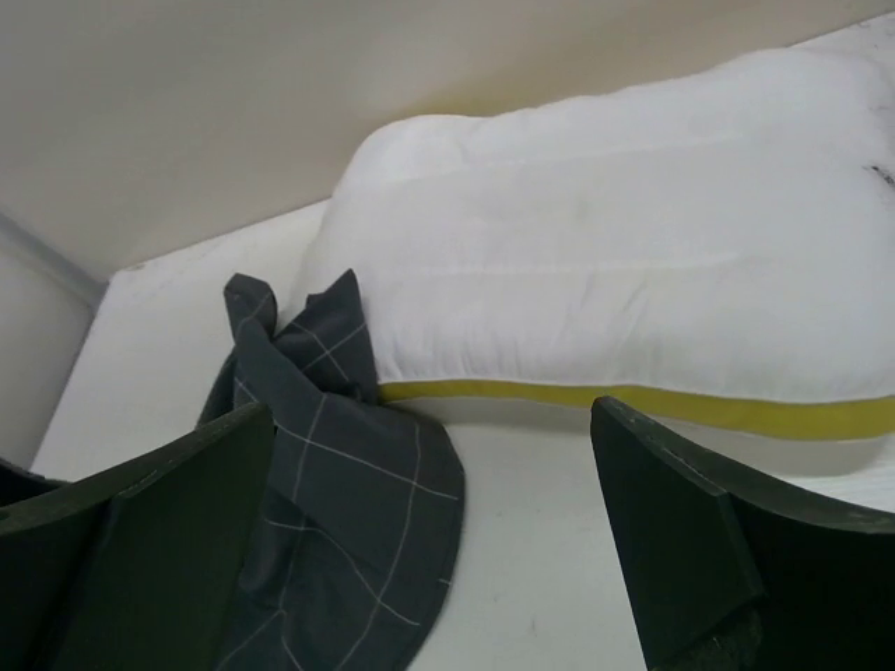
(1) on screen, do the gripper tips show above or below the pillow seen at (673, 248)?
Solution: Below
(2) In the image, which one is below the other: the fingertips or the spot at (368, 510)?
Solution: The spot at (368, 510)
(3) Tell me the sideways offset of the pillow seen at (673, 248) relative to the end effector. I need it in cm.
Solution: Right by 16.7 centimeters
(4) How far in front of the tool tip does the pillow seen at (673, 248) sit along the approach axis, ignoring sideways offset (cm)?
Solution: 22.4 centimeters
